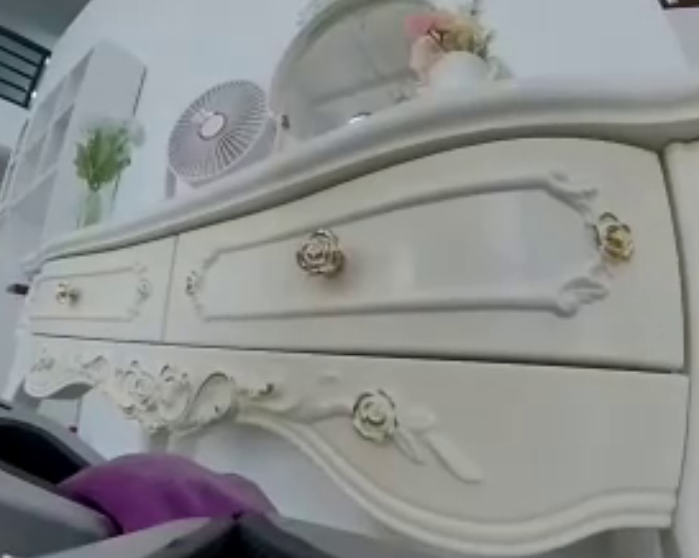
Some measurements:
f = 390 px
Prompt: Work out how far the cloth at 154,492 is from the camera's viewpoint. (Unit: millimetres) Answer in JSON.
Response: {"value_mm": 133}

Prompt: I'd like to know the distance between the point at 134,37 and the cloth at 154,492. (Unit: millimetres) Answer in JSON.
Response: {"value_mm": 2409}

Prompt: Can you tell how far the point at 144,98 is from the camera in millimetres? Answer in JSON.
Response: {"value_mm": 1421}

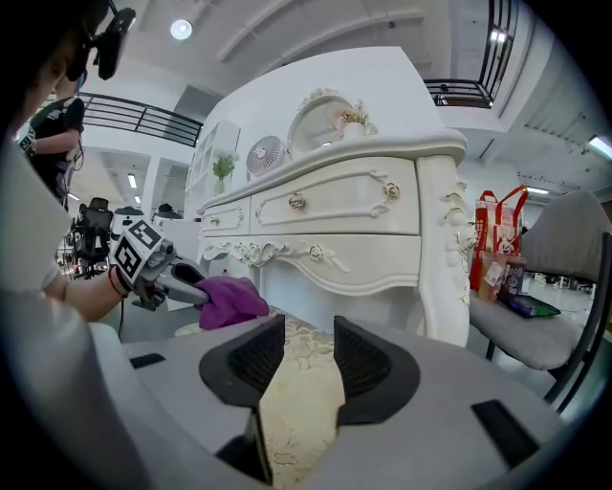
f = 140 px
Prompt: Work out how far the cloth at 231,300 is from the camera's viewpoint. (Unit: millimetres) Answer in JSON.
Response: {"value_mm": 233}

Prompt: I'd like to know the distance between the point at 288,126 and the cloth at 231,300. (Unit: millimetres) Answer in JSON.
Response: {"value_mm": 1162}

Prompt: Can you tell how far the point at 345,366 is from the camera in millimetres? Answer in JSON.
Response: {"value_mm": 84}

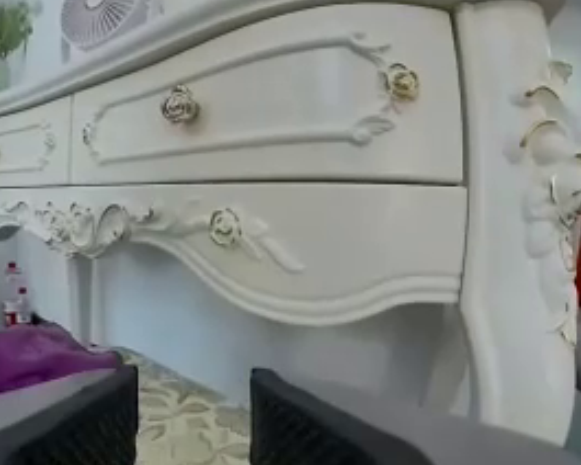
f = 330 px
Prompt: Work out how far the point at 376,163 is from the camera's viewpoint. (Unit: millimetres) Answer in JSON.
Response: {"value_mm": 211}

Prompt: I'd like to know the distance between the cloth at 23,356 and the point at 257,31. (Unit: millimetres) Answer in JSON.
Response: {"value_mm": 309}

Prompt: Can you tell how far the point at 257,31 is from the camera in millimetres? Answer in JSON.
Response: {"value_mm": 223}

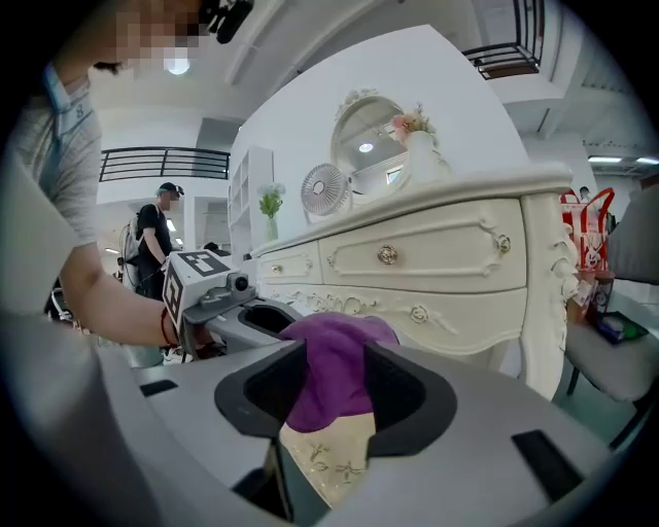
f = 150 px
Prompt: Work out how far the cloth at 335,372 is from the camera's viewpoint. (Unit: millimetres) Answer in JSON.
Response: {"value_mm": 108}

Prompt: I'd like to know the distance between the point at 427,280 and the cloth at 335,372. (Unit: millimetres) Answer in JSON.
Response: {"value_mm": 182}

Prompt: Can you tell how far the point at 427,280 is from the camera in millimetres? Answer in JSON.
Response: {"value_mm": 208}

